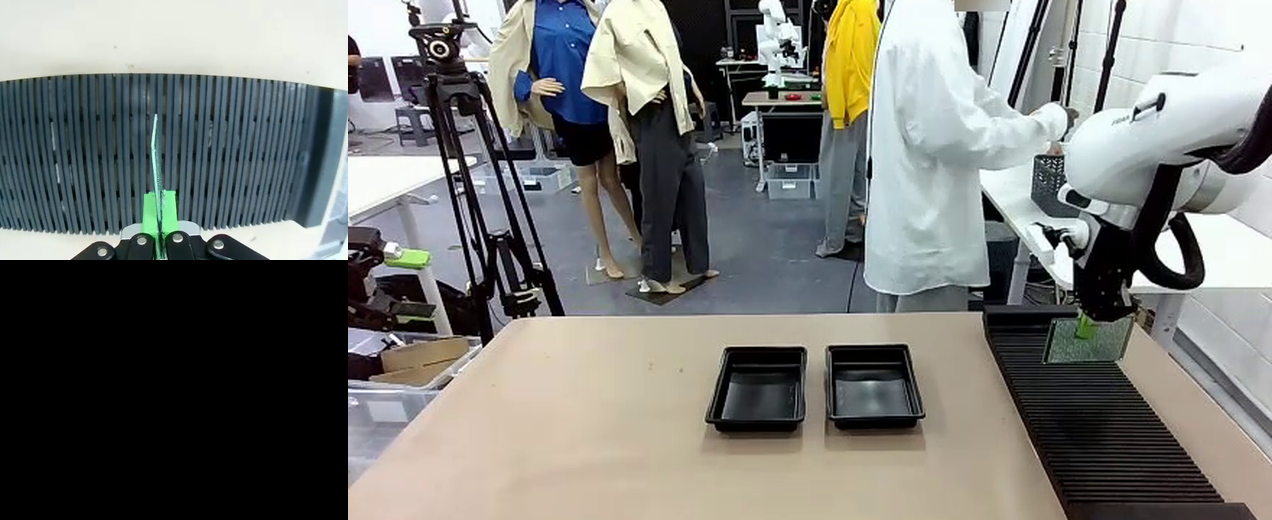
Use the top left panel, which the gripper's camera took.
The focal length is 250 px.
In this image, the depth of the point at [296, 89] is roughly 24.8 centimeters.
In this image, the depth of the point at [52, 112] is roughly 22.1 centimeters.
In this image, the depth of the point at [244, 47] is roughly 25.1 centimeters.
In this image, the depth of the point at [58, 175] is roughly 23.8 centimeters.
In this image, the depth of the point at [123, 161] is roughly 24.5 centimeters.
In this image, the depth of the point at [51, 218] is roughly 24.8 centimeters.
